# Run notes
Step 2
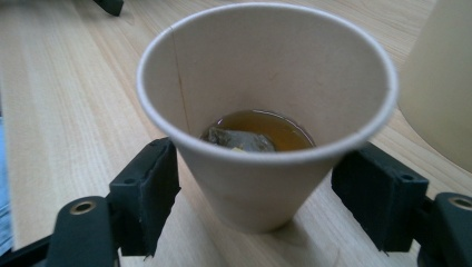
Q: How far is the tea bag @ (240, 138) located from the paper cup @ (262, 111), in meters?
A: about 0.019 meters
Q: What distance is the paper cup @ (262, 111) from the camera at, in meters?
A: about 0.115 meters
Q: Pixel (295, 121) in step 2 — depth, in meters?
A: about 0.108 meters
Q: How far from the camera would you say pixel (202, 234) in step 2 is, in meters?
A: about 0.120 meters
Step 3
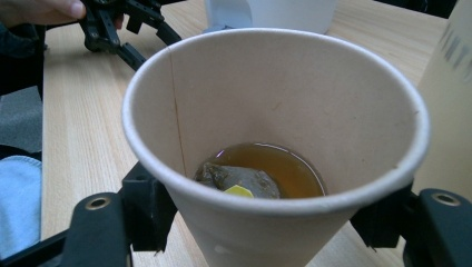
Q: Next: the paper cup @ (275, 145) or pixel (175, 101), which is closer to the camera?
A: pixel (175, 101)
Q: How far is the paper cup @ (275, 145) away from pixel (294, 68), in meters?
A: about 0.049 meters
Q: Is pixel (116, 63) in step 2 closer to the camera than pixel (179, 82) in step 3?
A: no
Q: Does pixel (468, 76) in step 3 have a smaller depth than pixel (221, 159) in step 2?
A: no
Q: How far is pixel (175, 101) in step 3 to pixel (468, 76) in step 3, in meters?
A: about 0.136 meters
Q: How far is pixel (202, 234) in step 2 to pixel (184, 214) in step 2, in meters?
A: about 0.015 meters
